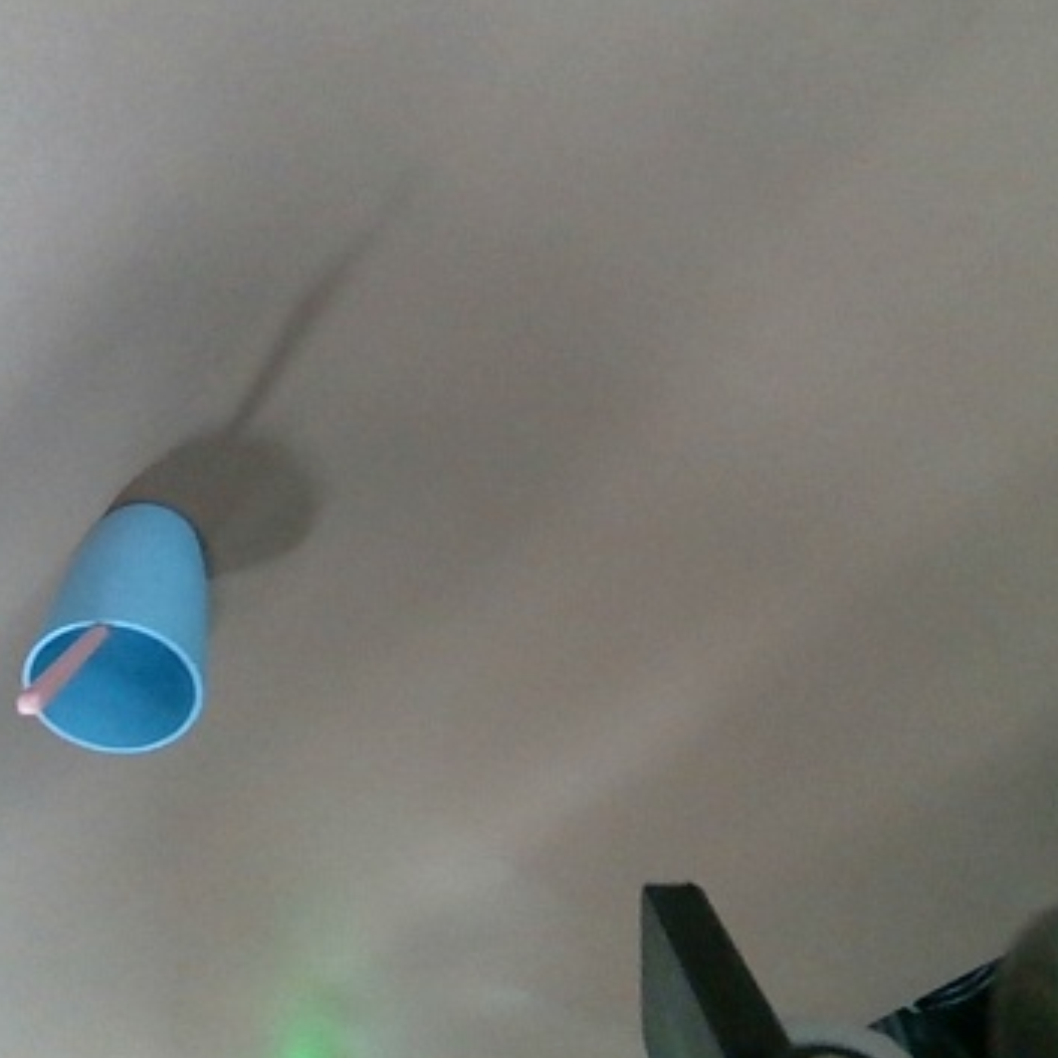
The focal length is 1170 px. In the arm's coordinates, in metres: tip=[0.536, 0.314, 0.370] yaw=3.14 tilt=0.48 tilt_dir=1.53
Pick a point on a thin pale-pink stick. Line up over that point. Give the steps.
Thin pale-pink stick: pixel (46, 688)
Where the gripper would land: (359, 106)
Error right in the image ≈ -0.130 m
Error up in the image ≈ -0.202 m
Image right, in the arm's axes = (cos(yaw), sin(yaw)) = (cos(3.14), sin(3.14)) = (-1.000, 0.002)
Image up, in the arm's axes = (-sin(yaw), cos(yaw)) = (-0.002, -1.000)
Move = error right · image right + error up · image up = -0.130 · (-1.000, 0.002) + (-0.202) · (-0.002, -1.000) = (0.130, 0.202) m
Goal = tip + move = (0.536, 0.314) + (0.130, 0.202) = (0.666, 0.516) m
Distance to move = √(0.130² + 0.202²) = 0.240 m
Already lined up (within 0.02 m)? 0.240 ≥ 0.02, so no
